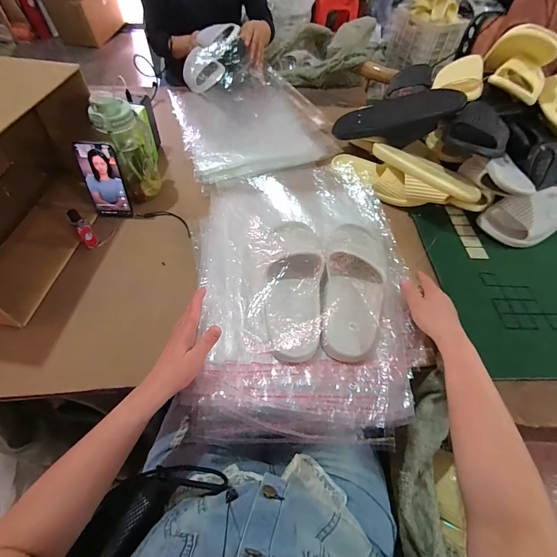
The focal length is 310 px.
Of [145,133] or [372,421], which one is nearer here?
[372,421]

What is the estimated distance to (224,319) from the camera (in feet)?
1.663

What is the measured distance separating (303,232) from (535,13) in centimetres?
109.3

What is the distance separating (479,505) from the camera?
33.8cm

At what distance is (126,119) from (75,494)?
22.80 inches

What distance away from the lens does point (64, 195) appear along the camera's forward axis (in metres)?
0.632

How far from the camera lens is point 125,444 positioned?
391mm

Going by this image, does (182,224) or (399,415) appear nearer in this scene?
(399,415)

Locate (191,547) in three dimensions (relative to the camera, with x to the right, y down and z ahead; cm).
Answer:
(-7.6, 23.3, 28.1)

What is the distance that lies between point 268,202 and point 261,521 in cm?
52.0

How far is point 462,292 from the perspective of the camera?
1.985ft

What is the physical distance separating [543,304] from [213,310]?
59.9cm

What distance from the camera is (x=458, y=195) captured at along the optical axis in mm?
610

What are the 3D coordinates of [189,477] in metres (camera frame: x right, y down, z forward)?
(-0.139, 0.303, 0.490)

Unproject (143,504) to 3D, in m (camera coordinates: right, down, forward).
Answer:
(-0.180, 0.295, 0.421)

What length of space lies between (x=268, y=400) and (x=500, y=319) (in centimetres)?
43.6

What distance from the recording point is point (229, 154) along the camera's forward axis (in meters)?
0.737

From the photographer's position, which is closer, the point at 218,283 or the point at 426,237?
the point at 218,283

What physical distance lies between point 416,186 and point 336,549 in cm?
61.8

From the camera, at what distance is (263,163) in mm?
745

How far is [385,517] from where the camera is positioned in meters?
0.510

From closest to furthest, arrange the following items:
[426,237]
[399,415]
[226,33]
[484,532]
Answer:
[484,532] < [399,415] < [426,237] < [226,33]

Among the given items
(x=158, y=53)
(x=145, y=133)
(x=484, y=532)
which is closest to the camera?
(x=484, y=532)
